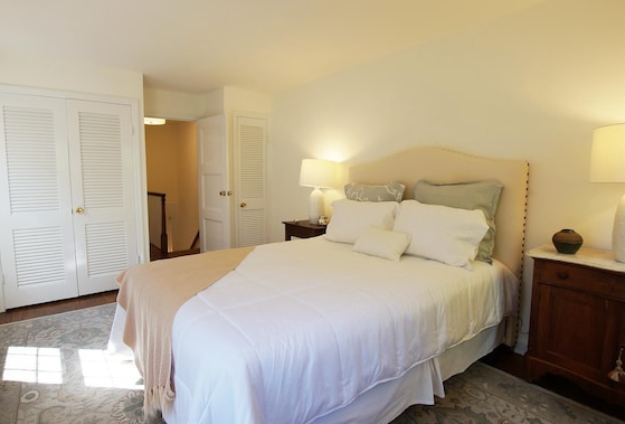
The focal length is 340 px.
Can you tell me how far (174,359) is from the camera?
4.65ft

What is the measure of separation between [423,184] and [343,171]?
3.70 feet

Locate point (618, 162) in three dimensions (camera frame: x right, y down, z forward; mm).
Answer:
(1540, -248, 1756)

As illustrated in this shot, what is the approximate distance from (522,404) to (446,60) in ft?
8.01

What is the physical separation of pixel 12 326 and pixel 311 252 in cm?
261

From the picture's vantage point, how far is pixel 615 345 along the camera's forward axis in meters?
1.80

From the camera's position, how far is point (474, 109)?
2.65 m

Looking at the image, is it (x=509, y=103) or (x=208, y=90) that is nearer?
(x=509, y=103)

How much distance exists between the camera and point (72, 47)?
115 inches

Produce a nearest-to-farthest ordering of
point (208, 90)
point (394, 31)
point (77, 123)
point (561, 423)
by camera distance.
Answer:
point (561, 423) → point (394, 31) → point (77, 123) → point (208, 90)

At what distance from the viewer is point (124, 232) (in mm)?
3772

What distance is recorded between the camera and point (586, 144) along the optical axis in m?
2.16

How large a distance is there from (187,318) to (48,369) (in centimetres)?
156

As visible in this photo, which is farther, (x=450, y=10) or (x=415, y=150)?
(x=415, y=150)

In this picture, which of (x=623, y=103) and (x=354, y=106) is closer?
(x=623, y=103)

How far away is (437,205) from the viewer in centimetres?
255

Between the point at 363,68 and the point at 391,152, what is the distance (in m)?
0.93

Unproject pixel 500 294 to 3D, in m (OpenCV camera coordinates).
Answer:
(1.21, 0.53, 2.25)

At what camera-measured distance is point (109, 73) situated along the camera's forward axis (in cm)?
350

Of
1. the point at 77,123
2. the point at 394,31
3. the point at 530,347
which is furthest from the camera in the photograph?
the point at 77,123

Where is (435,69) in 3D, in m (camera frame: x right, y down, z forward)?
(1.02, -1.18, 2.86)

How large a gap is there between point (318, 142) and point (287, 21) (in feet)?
5.61

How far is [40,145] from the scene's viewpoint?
324cm
